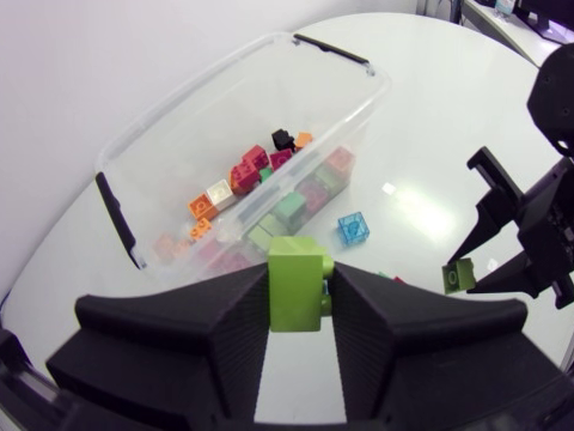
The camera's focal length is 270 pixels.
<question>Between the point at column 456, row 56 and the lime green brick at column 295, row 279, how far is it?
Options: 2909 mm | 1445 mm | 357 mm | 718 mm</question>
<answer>718 mm</answer>
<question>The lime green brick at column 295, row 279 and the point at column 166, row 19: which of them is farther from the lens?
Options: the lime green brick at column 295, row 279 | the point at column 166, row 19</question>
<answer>the point at column 166, row 19</answer>
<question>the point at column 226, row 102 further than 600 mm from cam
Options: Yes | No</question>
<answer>No</answer>
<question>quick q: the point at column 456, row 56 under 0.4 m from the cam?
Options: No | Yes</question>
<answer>No</answer>
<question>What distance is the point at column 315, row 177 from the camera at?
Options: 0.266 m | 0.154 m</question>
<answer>0.266 m</answer>
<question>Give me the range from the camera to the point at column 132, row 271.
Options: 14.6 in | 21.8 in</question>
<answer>14.6 in</answer>
